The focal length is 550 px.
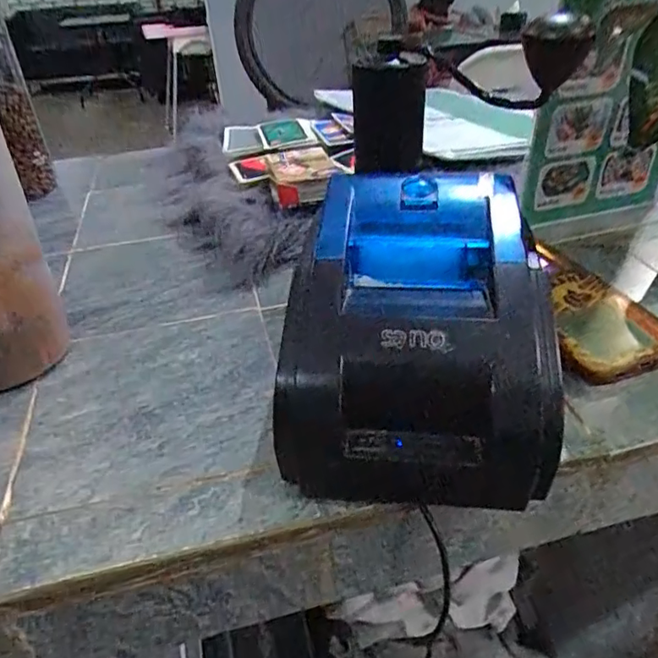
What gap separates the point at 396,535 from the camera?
0.28 meters

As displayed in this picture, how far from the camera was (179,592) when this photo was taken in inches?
10.30

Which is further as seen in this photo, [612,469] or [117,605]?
[612,469]

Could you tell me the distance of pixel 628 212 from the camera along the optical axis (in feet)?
1.66

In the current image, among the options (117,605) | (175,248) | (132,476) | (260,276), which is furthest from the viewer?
(175,248)

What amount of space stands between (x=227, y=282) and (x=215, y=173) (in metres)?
0.20

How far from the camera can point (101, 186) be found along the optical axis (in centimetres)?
63.9

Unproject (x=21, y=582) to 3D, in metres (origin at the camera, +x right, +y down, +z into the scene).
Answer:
(-0.133, 0.110, 0.240)

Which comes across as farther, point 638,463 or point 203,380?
point 203,380

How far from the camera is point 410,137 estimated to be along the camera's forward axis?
1.387ft

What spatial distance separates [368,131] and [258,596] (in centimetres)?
31.3

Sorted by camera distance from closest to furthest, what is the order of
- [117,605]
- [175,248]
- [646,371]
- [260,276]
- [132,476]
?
[117,605] → [132,476] → [646,371] → [260,276] → [175,248]

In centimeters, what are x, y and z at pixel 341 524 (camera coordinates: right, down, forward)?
(0.6, 9.4, 26.5)

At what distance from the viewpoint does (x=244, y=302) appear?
413 millimetres

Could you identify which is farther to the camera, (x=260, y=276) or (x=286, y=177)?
(x=286, y=177)

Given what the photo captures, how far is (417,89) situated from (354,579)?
1.060ft

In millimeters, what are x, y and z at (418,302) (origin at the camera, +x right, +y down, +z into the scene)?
(43, -13, 267)

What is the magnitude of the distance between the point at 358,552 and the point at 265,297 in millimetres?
203

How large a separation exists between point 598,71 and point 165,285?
1.218ft

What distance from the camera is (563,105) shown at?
427 mm

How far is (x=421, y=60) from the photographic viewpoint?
38.2 centimetres

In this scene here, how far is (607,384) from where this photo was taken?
1.072 ft

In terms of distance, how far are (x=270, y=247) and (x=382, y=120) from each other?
128mm
